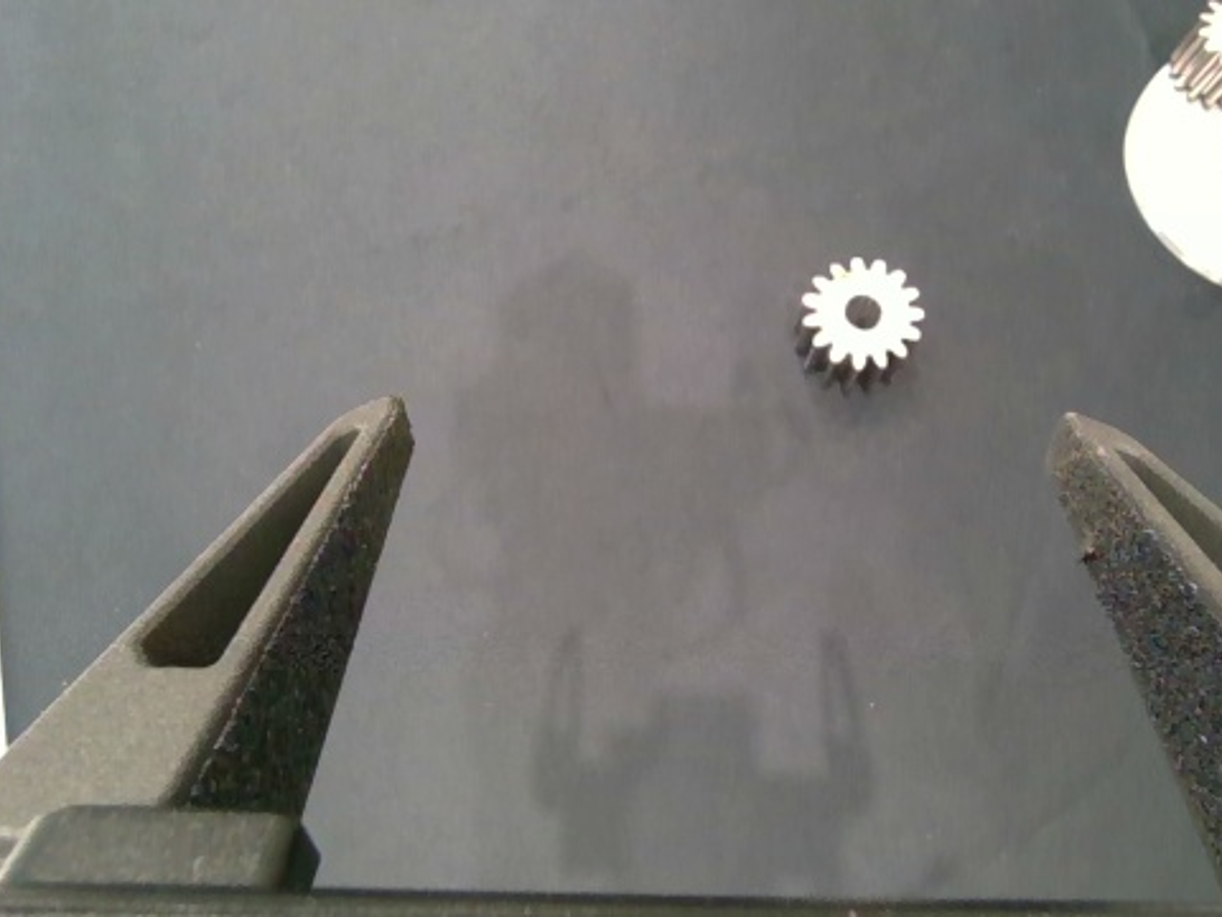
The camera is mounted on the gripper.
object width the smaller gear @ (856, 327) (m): 0.048
